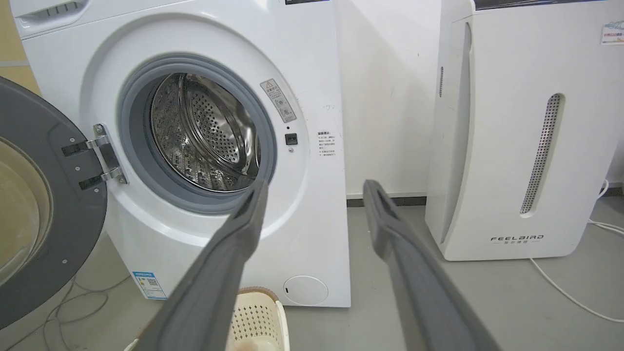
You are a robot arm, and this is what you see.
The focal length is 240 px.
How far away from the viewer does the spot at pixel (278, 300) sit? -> Its depth is about 20.0 inches.
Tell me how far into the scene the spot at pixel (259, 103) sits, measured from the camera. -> Approximately 17.4 inches.
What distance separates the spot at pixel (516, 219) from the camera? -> Depth: 24.8 inches.
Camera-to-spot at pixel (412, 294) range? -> That's 2.5 inches.
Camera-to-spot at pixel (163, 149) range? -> Estimated at 23.3 inches.
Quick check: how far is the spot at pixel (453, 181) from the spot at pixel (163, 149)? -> That's roughly 30.2 inches.
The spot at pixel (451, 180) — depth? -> Roughly 25.9 inches.
